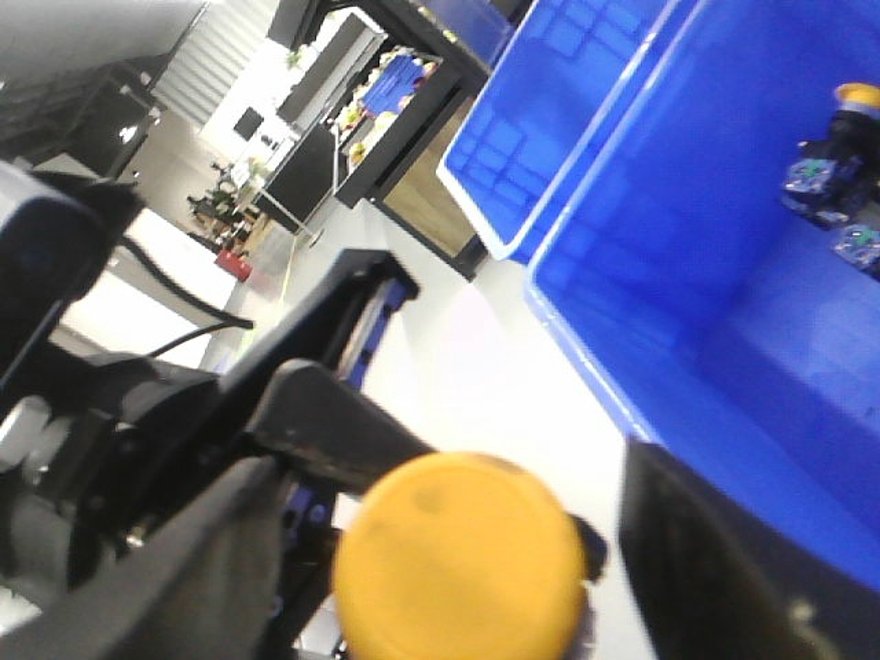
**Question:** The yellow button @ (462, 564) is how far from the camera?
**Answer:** Somewhere near 0.100m.

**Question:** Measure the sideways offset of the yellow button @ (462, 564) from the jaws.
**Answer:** Around 0.001m right.

